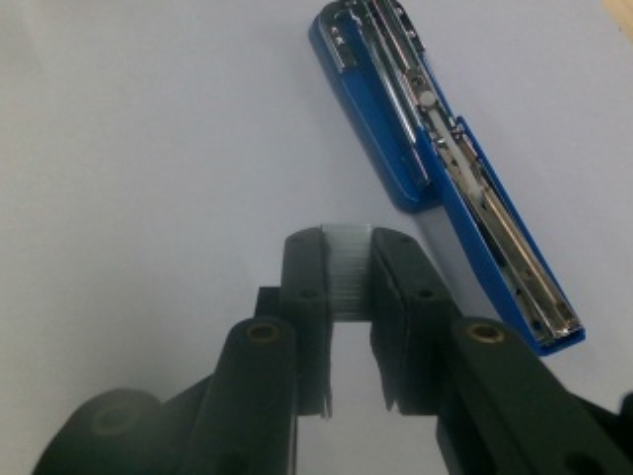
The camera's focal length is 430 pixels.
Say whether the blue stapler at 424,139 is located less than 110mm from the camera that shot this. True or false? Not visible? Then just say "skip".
false
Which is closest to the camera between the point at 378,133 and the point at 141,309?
the point at 141,309
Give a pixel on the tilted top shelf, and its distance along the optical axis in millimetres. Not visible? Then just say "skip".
skip
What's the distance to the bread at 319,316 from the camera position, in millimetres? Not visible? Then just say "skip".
skip
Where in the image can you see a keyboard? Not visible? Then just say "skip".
skip
